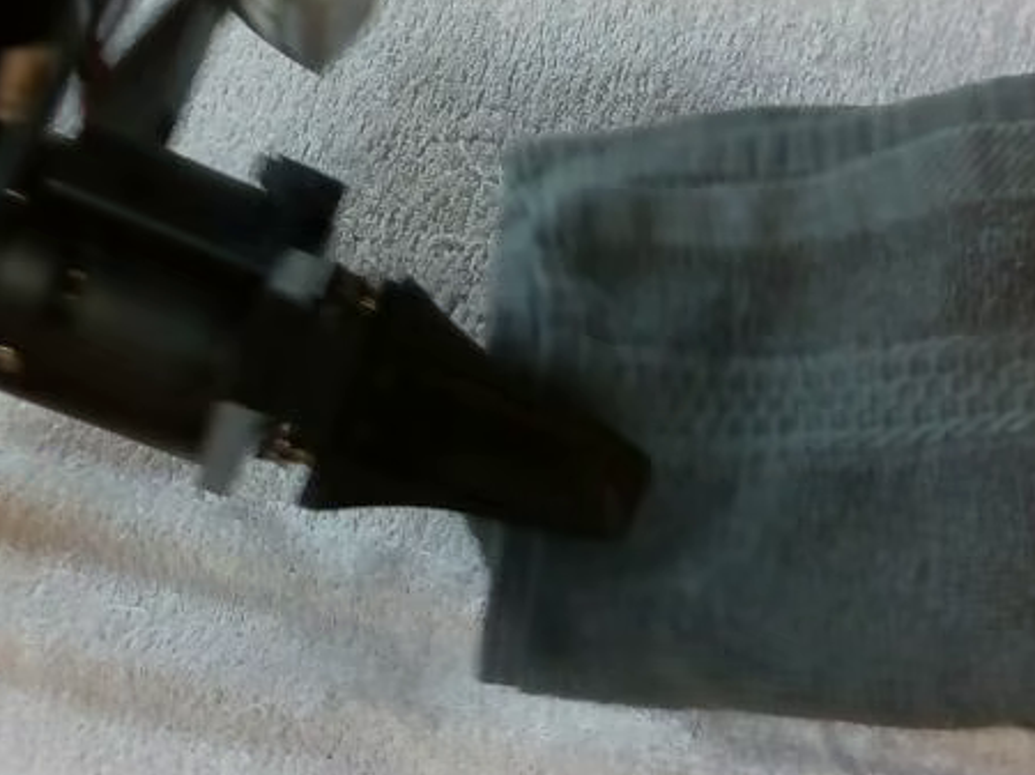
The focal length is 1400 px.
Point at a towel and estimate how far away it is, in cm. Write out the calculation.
Position in the image: (849, 403)
Opposite edges: (789, 713), (811, 106)
Apparent size = √((811 - 789)² + (713 - 106)²) = 607 px
True size ≈ 14.9 cm
Depth = focal length × true size / apparent size = 1400 × 14.9 / 607 = 34.4 cm
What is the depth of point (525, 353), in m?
0.372
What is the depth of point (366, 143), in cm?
42.8
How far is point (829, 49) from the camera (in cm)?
35.8
